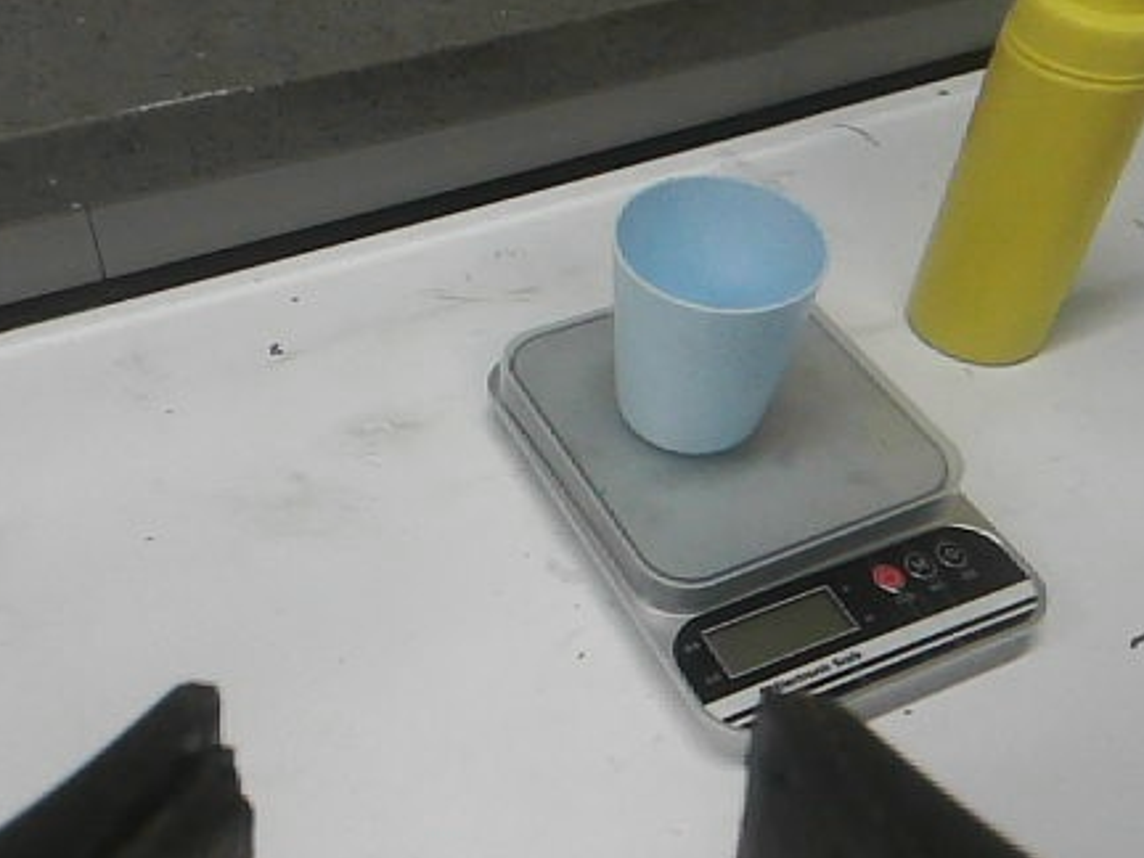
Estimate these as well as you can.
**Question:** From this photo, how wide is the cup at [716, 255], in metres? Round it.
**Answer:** About 0.07 m.

